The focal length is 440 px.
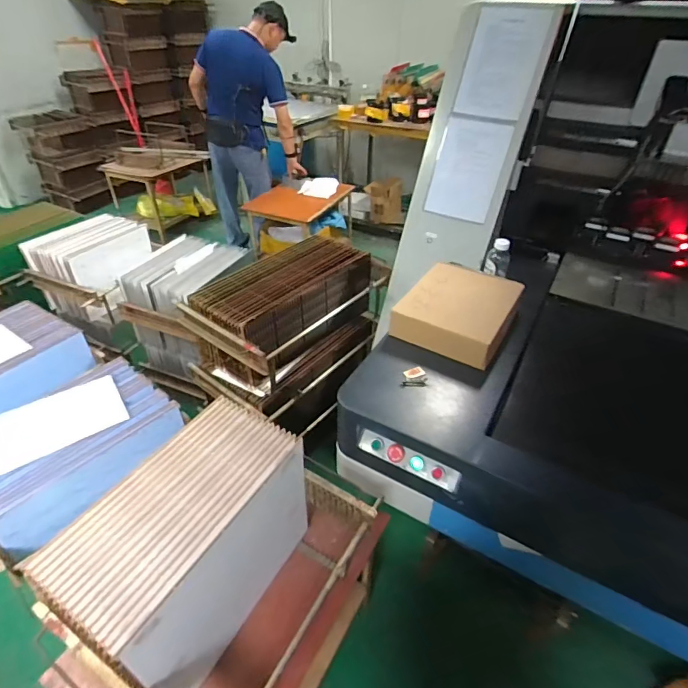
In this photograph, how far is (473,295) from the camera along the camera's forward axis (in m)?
1.265

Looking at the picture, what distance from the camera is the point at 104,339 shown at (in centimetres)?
212.1

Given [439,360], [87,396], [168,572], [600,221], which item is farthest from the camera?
[600,221]

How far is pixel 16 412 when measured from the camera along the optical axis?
1258 millimetres

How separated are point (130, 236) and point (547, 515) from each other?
2044 mm

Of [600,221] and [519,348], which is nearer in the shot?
[519,348]

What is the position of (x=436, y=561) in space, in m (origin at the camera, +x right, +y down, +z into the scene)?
(0.289, 0.680, 1.362)

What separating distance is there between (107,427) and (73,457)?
0.355 feet

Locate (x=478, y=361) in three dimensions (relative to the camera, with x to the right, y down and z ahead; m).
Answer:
(0.333, 0.043, 1.084)

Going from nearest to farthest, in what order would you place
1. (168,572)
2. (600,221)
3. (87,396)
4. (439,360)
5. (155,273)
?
(168,572) → (439,360) → (87,396) → (600,221) → (155,273)

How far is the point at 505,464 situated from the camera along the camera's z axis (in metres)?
0.878

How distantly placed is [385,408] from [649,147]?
47.68 inches

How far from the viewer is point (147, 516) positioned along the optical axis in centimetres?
72.4

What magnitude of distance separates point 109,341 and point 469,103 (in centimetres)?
187.1

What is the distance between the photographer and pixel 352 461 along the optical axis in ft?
3.631

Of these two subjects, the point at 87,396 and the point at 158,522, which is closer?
the point at 158,522

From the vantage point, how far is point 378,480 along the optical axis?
42.62 inches

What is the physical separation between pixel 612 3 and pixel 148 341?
208.8 centimetres

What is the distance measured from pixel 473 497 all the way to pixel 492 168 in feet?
3.512

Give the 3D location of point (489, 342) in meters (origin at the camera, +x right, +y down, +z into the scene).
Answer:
(0.353, -0.004, 1.059)

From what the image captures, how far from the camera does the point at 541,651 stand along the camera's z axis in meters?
1.252

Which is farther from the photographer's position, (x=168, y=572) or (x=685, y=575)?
(x=685, y=575)

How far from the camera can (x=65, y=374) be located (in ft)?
4.772
